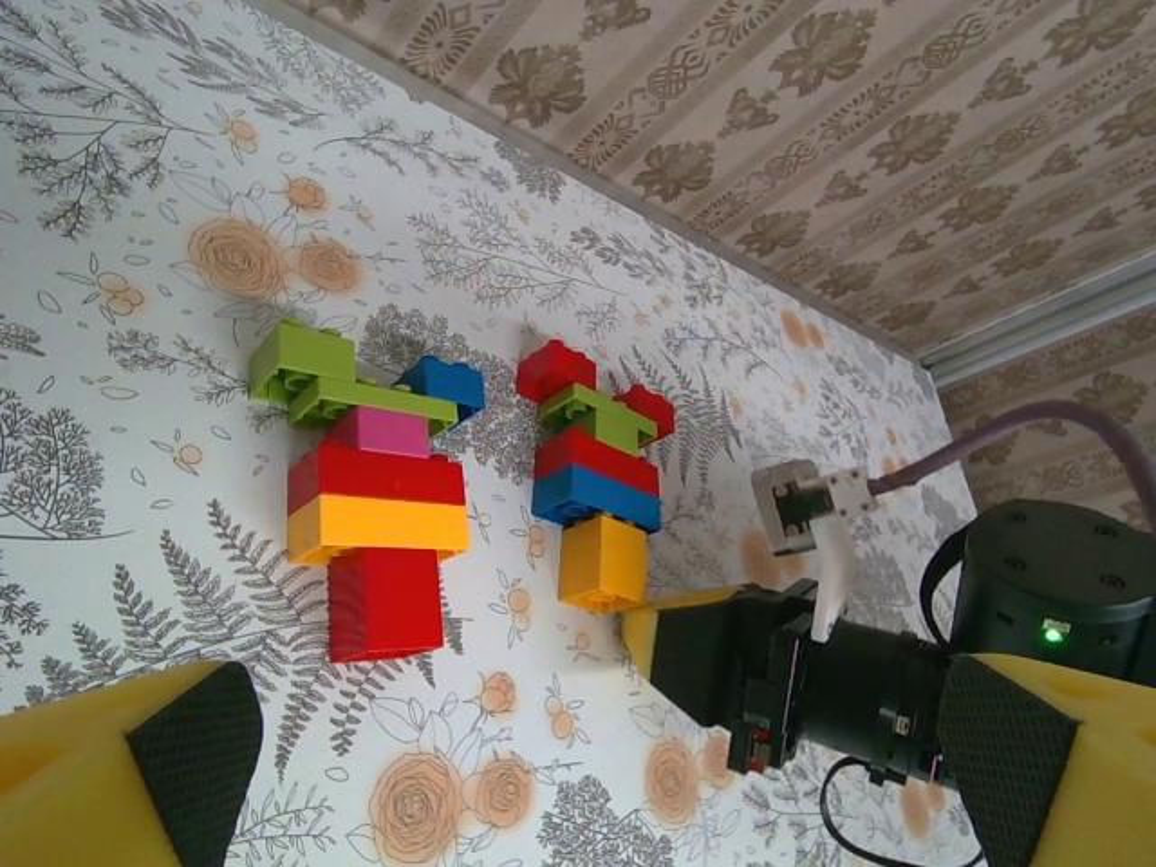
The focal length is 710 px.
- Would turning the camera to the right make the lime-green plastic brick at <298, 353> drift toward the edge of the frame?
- yes
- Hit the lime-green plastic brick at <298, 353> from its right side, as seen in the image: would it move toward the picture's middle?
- no
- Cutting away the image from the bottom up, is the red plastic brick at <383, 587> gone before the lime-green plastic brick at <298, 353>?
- yes
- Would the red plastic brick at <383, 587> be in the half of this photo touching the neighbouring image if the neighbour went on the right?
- no
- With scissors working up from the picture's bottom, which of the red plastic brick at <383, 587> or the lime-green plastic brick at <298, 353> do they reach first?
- the red plastic brick
